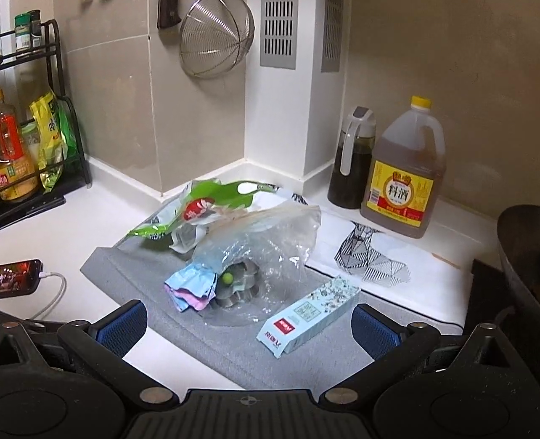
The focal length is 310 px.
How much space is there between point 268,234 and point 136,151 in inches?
12.88

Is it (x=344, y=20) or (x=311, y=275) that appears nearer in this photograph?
(x=311, y=275)

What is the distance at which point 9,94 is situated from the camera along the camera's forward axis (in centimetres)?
57.1

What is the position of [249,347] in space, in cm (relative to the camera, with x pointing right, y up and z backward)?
(-2.2, -14.4, -33.5)

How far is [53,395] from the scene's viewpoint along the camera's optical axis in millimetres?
45

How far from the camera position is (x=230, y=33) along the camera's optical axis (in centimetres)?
42.5

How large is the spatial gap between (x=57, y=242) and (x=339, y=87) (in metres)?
0.633

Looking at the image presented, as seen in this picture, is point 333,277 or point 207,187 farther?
point 333,277

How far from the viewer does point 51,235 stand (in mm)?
499

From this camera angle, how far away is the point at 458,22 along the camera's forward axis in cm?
42.1

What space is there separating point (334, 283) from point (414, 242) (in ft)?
0.767

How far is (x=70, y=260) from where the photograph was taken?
1.469 ft

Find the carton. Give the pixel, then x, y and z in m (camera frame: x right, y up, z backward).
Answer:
[307, 317], at (0.044, -0.112, -0.349)

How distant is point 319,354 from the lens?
13.12 inches

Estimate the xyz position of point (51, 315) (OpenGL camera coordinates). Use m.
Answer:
(-0.302, -0.131, -0.348)

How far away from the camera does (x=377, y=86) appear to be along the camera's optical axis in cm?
57.9

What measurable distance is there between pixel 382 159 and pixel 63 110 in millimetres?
688

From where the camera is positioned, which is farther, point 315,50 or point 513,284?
point 315,50
